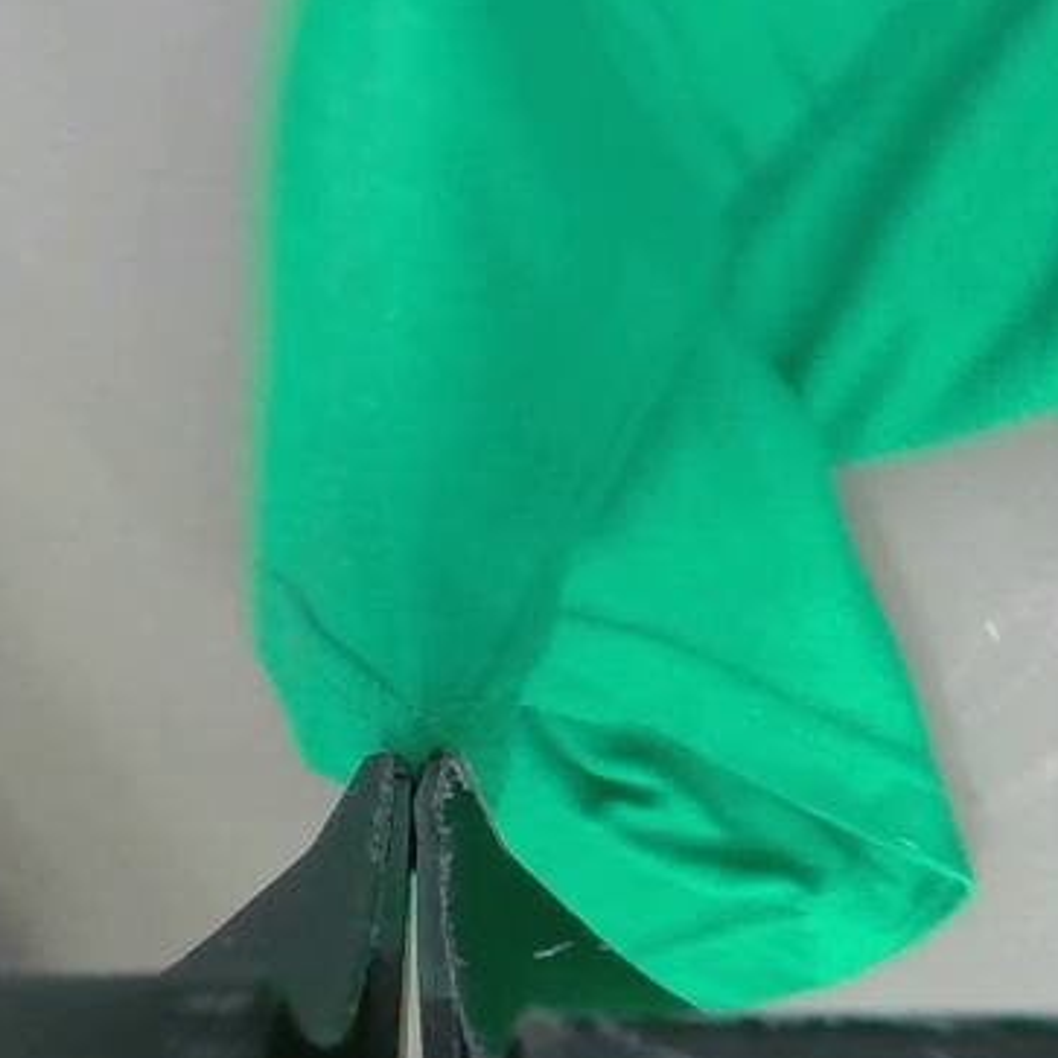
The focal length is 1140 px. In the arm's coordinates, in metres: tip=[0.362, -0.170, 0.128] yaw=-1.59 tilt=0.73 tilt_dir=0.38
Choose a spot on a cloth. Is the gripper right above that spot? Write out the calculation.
Cloth: at (663, 228)
Going straight down, the gripper lands at: (573, 638)
Offset right in the picture ≈ 0.015 m
Offset up in the picture ≈ 0.081 m
Picture right, in the arm's axes = (cos(yaw), sin(yaw)) = (cos(-1.59), sin(-1.59)) = (-0.019, -1.000)
Picture up, in the arm's axes = (-sin(yaw), cos(yaw)) = (1.000, -0.019)
Move = offset right × picture right + offset up × picture up = 0.015 × (-0.019, -1.000) + 0.081 × (1.000, -0.019) = (0.081, -0.017) m
New position = tip + move = (0.362, -0.170) + (0.081, -0.017) = (0.443, -0.187) m
Length of the move = √(0.081² + (-0.017)²) = 0.083 m
Lined up (within 0.02 m)? 0.083 ≥ 0.02, so no
